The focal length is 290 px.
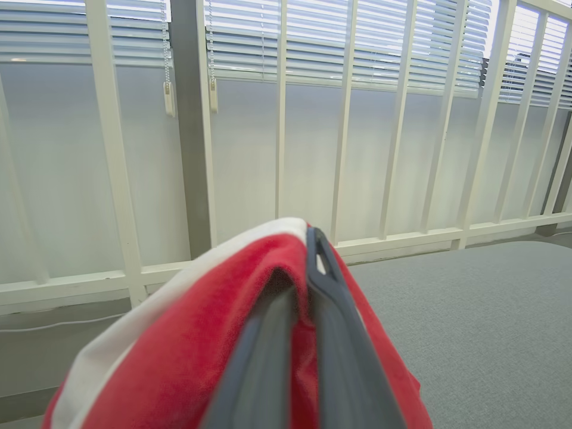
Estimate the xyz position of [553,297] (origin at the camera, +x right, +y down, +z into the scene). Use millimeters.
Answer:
(449, 139, 465)

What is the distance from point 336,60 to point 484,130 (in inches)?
24.30

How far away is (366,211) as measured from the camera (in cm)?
109.5

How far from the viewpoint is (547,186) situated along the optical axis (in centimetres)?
136.3

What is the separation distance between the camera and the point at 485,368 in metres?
0.322

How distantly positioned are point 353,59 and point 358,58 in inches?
2.86

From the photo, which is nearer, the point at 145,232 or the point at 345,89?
the point at 345,89

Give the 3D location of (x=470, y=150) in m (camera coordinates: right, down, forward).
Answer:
(0.736, -0.255, 1.135)

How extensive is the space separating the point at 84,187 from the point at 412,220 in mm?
1165

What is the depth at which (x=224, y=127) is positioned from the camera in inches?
36.29

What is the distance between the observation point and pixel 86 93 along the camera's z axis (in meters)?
0.805

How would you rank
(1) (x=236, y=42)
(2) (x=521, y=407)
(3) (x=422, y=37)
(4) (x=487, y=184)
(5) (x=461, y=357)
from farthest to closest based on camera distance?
(4) (x=487, y=184)
(3) (x=422, y=37)
(1) (x=236, y=42)
(5) (x=461, y=357)
(2) (x=521, y=407)

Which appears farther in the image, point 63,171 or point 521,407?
point 63,171

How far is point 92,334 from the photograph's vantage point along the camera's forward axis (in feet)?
2.404

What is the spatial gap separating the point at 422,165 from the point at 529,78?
20.56 inches

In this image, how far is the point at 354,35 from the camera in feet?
2.604

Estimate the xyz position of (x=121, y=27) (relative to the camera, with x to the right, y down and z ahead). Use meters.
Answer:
(-0.399, -0.454, 0.696)

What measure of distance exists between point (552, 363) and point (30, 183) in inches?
46.89

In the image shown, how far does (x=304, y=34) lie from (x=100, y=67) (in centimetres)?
51.9

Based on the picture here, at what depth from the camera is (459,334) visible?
37.5 cm

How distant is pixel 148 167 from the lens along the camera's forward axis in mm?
928

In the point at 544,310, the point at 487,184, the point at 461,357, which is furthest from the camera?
the point at 487,184

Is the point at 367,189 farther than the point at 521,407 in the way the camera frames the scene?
Yes
